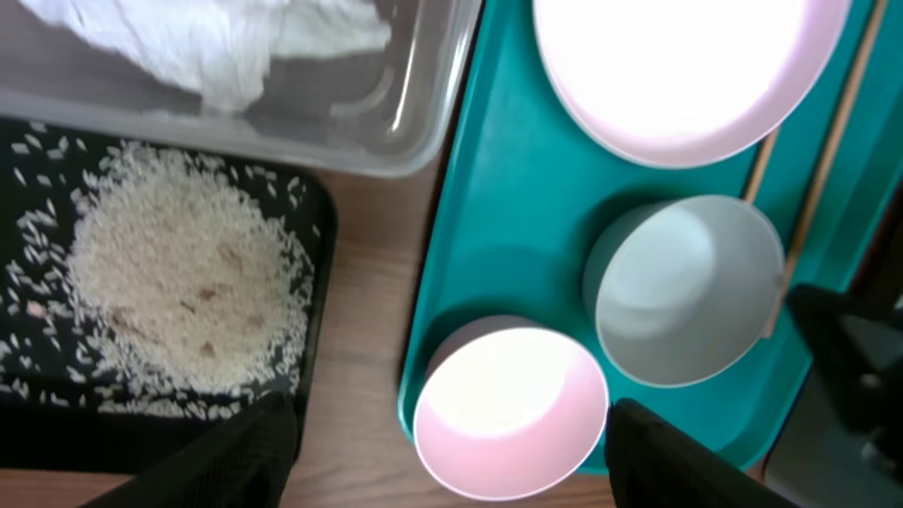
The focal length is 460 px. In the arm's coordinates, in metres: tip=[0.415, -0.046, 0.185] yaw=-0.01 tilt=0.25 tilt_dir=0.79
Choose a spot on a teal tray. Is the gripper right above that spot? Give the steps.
Teal tray: at (538, 189)
Spot straight below the gripper: (397, 223)
Offset right in the picture: about 0.087 m
Offset up in the picture: about 0.020 m
Picture right, in the arm's axes = (cos(yaw), sin(yaw)) = (cos(-0.01), sin(-0.01)) = (1.000, -0.010)
Picture up, in the arm's axes = (-sin(yaw), cos(yaw)) = (0.010, 1.000)
Move = offset right * picture right + offset up * picture up = 0.087 * (1.000, -0.010) + 0.020 * (0.010, 1.000) = (0.087, 0.019) m
New position = tip + move = (0.415, -0.046) + (0.087, 0.019) = (0.502, -0.027) m
Length of the move = sqrt(0.087^2 + 0.019^2) = 0.089 m
Lined up (within 0.02 m)? 0.089 >= 0.02, so no
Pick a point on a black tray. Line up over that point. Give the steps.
Black tray: at (74, 438)
Spot straight below the gripper: (397, 223)
Offset right in the picture: about -0.203 m
Offset up in the picture: about -0.131 m
Picture right, in the arm's axes = (cos(yaw), sin(yaw)) = (cos(-0.01), sin(-0.01)) = (1.000, -0.010)
Picture up, in the arm's axes = (-sin(yaw), cos(yaw)) = (0.010, 1.000)
Move = offset right * picture right + offset up * picture up = -0.203 * (1.000, -0.010) + (-0.131) * (0.010, 1.000) = (-0.204, -0.129) m
New position = tip + move = (0.415, -0.046) + (-0.204, -0.129) = (0.211, -0.175) m
Length of the move = sqrt((-0.204)^2 + (-0.129)^2) = 0.241 m
Lined up already (within 0.02 m)? 0.241 >= 0.02, so no
